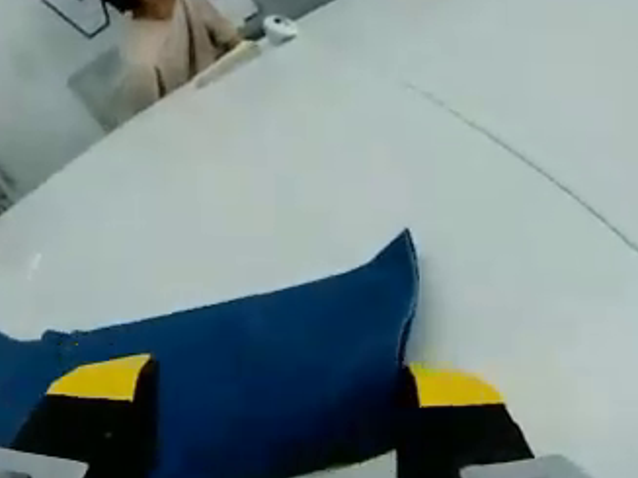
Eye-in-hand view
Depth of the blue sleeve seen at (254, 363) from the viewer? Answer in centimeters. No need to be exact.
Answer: About 17 centimetres from the camera.
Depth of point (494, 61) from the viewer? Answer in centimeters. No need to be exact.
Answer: About 28 centimetres from the camera.
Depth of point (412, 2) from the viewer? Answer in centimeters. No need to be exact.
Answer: About 52 centimetres from the camera.
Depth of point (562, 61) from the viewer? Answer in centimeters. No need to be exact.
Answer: About 23 centimetres from the camera.
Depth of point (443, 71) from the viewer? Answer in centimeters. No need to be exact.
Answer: About 30 centimetres from the camera.
